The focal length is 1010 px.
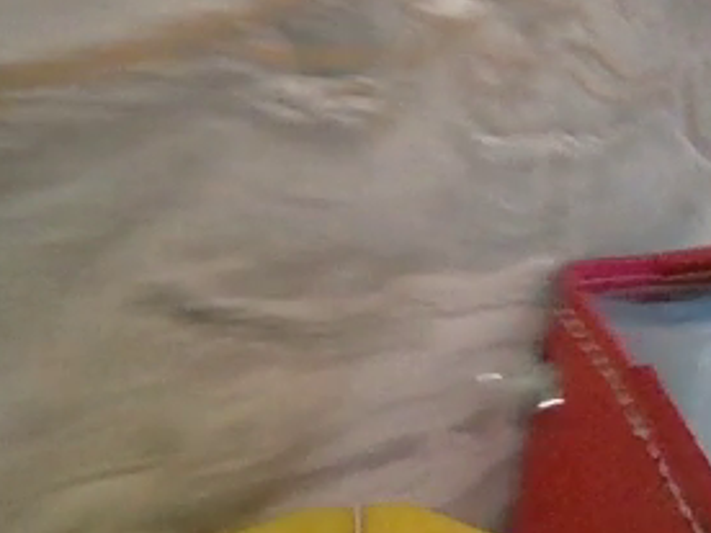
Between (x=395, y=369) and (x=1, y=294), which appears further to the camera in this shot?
(x=395, y=369)

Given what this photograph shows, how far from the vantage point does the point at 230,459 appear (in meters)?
0.086

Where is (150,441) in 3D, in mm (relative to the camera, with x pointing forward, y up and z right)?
(77, -13, -15)

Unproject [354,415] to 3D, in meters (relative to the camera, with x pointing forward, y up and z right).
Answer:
(0.102, -0.015, 0.000)

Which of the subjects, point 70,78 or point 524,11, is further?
point 524,11

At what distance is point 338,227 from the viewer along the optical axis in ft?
0.288

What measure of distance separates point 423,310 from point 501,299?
0.019 metres

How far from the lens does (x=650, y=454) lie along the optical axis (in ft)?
0.362

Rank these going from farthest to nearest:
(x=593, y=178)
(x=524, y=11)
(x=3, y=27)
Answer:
(x=593, y=178) → (x=524, y=11) → (x=3, y=27)

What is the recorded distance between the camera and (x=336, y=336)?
94mm

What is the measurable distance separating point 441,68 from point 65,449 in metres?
0.047

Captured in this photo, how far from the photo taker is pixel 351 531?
0.084 metres

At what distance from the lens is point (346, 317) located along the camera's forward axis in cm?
9.4

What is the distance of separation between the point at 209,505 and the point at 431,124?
0.040 m

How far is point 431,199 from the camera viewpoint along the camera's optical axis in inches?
3.94

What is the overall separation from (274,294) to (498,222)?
40 millimetres

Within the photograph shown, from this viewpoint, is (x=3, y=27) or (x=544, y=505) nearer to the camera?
(x=3, y=27)

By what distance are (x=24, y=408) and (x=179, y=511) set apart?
22mm

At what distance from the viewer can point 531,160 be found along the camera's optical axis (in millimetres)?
117

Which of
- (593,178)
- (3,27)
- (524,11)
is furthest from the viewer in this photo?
(593,178)

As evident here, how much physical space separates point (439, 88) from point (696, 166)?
9.6 cm

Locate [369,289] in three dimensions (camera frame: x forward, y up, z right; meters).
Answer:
(0.096, -0.002, 0.001)

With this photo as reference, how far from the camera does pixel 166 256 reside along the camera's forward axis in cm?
7.1
